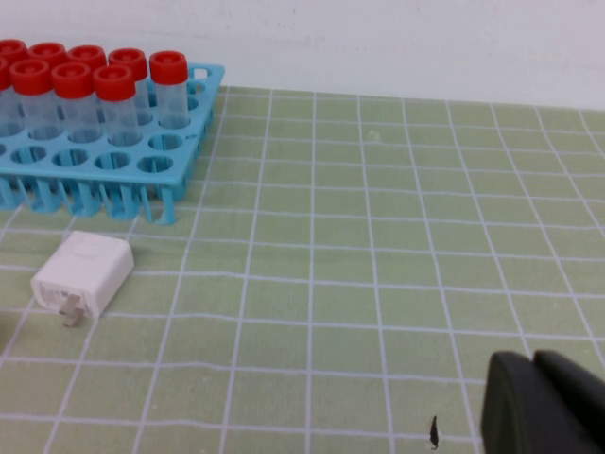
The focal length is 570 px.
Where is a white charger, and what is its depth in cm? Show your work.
Location: (84, 275)
Edges: (55, 311), (111, 237)
Apparent size = sqrt((111 - 55)^2 + (311 - 237)^2) = 93 px
Real size ≈ 6.0 cm
Distance = focal length * real size / apparent size = 570 * 6.0 / 93 = 36.8 cm
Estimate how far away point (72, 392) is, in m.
0.34
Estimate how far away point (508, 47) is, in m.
0.59
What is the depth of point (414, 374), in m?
0.36
